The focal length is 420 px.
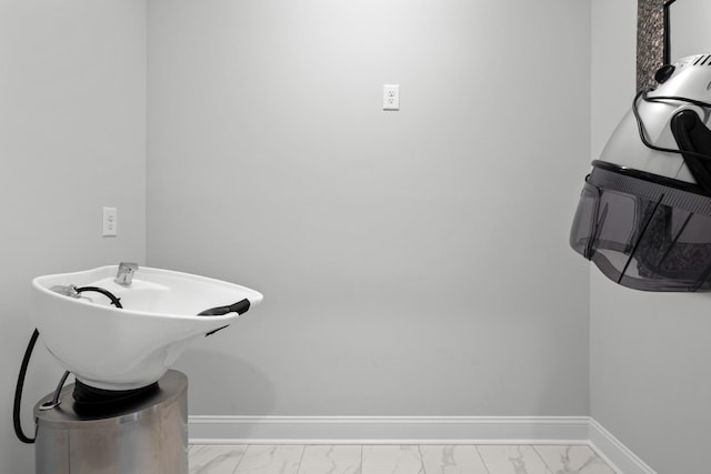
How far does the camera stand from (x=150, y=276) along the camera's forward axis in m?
1.51

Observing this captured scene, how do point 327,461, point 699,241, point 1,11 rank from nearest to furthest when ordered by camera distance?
point 699,241 < point 1,11 < point 327,461

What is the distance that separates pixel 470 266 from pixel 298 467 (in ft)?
3.70

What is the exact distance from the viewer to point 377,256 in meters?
1.92

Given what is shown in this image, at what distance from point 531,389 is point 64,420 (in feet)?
5.83

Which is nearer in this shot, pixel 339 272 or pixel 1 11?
pixel 1 11

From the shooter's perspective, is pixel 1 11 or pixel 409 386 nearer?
pixel 1 11

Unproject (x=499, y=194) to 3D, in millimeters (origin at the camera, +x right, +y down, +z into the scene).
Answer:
(658, -193, 1919)

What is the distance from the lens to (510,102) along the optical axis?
1.91 meters

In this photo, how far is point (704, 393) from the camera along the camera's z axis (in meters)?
1.30

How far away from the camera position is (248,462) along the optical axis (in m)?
1.76

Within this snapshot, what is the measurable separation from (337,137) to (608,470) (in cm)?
180

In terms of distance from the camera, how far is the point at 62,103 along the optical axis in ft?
4.72

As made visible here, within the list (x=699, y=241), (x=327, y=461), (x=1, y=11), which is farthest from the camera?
(x=327, y=461)

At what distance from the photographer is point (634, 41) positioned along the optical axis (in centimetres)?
162

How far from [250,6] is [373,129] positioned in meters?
0.80

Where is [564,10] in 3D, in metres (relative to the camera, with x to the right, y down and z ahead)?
(0.95, -1.03, 1.91)

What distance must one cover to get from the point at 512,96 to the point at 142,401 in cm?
186

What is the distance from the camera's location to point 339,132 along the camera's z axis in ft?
6.31

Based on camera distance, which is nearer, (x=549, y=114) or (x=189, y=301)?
(x=189, y=301)

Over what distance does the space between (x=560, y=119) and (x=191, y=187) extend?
172 centimetres

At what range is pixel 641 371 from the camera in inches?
61.9

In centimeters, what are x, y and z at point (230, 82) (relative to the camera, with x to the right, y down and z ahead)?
(-57, -71, 192)
